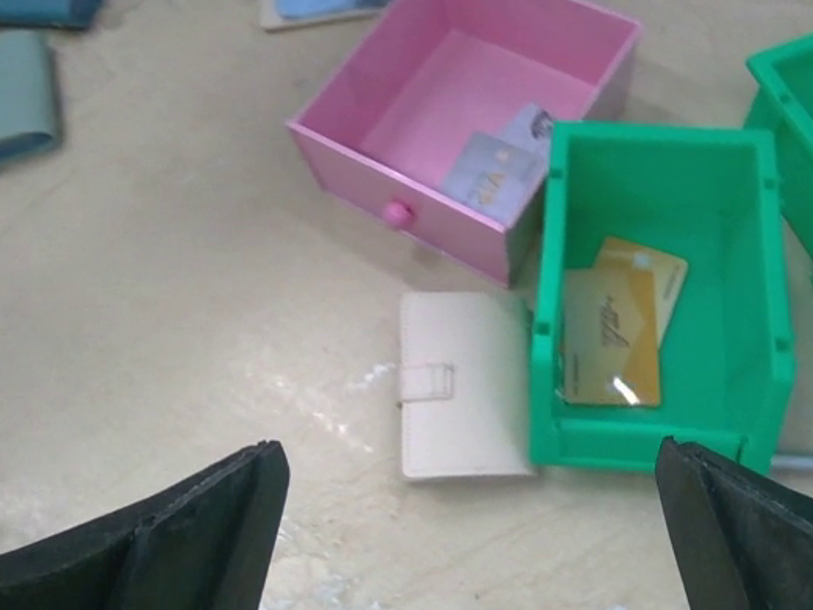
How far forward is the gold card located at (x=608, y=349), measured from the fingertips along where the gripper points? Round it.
Estimated 0.20 m.
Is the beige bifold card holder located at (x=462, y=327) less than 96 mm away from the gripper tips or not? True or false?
false
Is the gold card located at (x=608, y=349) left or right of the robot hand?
For the gold card located at (x=608, y=349), it's right.
